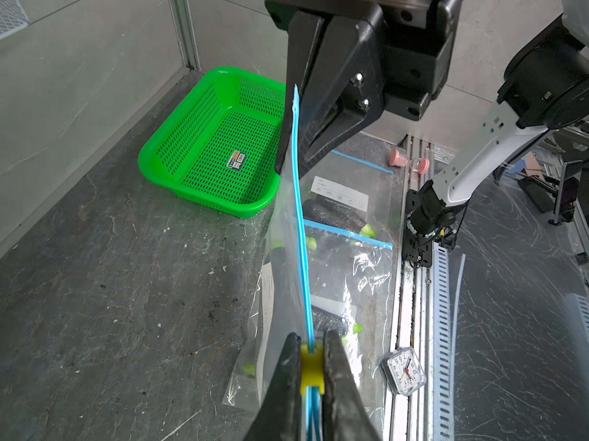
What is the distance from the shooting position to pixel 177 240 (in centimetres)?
51.7

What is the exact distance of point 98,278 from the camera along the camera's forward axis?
468mm

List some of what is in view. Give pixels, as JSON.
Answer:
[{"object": "blue zipper strip", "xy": [302, 236]}]

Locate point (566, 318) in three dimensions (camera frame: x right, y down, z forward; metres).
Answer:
(0.638, 0.215, 0.537)

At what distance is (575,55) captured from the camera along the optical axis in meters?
0.246

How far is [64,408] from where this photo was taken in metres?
0.386

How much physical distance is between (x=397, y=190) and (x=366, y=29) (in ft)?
1.977

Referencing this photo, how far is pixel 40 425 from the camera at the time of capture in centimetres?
37.6

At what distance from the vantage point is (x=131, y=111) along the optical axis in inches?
26.00

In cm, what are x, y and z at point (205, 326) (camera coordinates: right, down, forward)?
(-15.2, 17.3, 45.1)

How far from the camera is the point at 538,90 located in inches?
10.65

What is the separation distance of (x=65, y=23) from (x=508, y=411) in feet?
3.437

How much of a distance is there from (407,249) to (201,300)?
0.449m

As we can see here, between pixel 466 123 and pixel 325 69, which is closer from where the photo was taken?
pixel 325 69

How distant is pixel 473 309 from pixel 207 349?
0.550 m

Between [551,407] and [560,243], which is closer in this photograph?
[551,407]

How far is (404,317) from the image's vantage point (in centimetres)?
50.0
